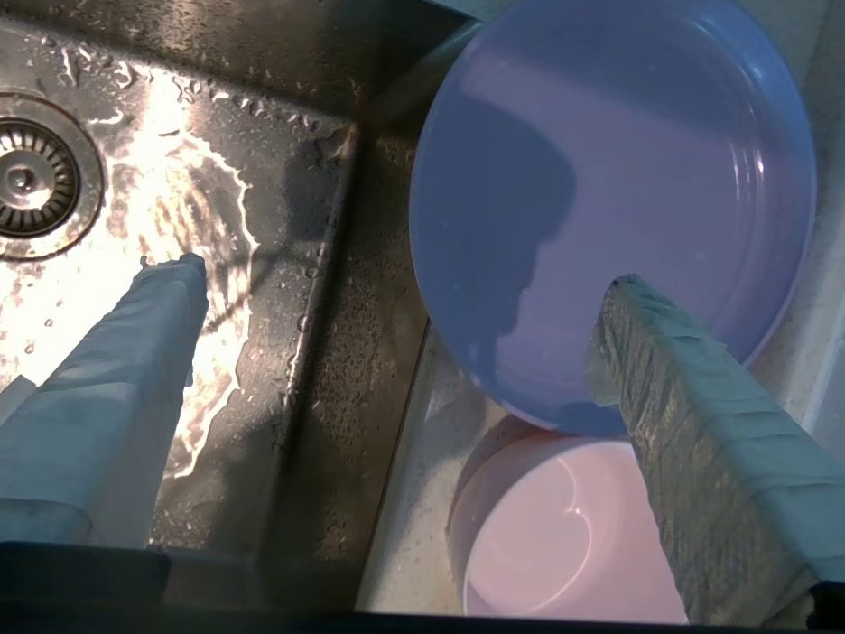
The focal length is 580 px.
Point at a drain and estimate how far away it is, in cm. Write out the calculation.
Pixel: (14, 177)
Edges: (13, 93), (13, 258)
Apparent span = 258 - 93 = 165 px
Physical span ≈ 12.1 cm
Depth = focal length × physical span / apparent span = 580 × 12.1 / 165 = 42.5 cm
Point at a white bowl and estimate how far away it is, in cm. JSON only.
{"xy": [556, 552], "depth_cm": 30.1}
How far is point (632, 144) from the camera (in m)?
0.269
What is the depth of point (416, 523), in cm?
30.5
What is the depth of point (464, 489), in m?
0.293
